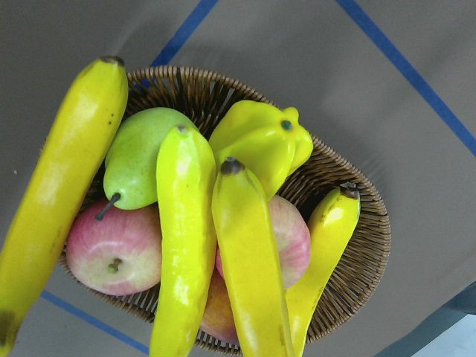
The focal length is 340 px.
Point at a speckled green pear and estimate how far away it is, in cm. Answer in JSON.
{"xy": [129, 184], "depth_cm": 21.4}
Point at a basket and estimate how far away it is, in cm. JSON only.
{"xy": [204, 94], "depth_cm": 25.7}
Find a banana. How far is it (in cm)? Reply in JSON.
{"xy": [90, 114], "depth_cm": 20.6}
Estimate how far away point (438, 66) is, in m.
0.285
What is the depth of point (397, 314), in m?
0.391
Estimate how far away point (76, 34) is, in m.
0.263
